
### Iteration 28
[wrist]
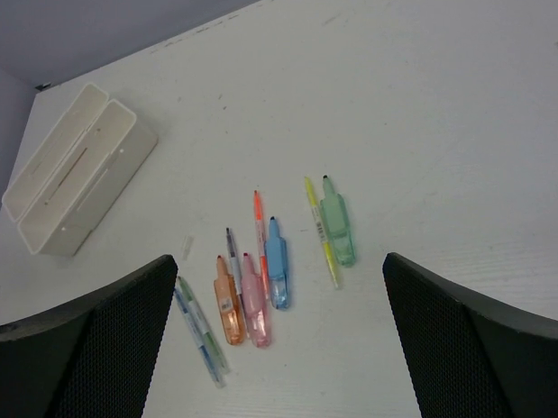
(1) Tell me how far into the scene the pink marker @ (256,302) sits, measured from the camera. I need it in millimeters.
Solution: 412
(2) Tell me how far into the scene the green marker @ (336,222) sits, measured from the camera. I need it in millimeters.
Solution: 403
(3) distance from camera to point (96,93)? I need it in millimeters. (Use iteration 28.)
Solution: 657
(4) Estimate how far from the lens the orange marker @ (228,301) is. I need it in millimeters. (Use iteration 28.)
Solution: 426

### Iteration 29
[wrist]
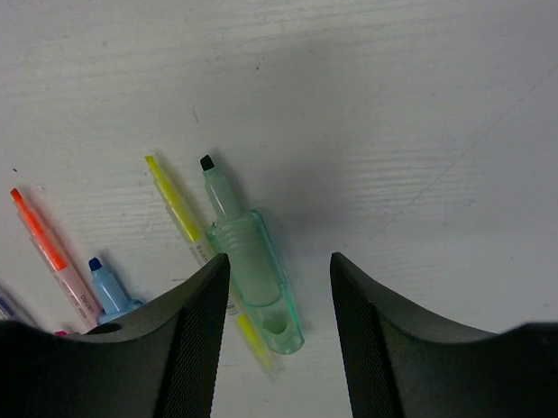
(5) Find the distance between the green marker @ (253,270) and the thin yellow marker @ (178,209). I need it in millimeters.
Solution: 47
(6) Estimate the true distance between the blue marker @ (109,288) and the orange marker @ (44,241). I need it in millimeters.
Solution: 40

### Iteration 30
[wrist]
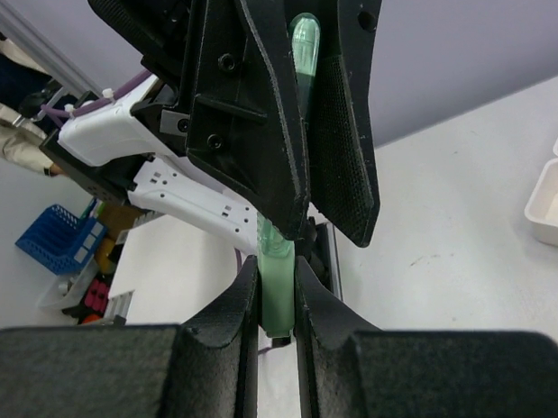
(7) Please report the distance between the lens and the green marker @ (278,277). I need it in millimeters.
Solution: 119
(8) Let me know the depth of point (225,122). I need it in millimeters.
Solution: 121
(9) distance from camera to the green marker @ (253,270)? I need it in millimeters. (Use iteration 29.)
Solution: 175
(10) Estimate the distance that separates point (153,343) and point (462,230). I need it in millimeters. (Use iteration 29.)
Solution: 157
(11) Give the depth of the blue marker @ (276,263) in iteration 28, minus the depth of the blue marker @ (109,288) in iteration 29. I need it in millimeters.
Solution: 230
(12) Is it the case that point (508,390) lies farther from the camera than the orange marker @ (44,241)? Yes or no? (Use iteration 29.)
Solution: No.
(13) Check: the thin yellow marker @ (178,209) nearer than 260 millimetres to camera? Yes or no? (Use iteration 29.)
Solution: Yes.
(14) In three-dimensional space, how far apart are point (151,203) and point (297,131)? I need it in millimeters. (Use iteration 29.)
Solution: 79
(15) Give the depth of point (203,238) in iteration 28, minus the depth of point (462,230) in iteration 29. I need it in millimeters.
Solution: 317
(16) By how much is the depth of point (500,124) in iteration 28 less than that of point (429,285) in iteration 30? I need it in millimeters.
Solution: 122
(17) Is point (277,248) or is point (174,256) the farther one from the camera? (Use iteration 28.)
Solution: point (174,256)
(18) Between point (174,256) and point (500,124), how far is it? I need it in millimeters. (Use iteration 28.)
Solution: 433
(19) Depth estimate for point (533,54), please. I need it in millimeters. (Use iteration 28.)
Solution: 376
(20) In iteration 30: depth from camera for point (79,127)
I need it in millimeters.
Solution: 367
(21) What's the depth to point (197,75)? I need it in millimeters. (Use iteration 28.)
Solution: 613
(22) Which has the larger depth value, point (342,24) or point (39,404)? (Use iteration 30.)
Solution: point (342,24)
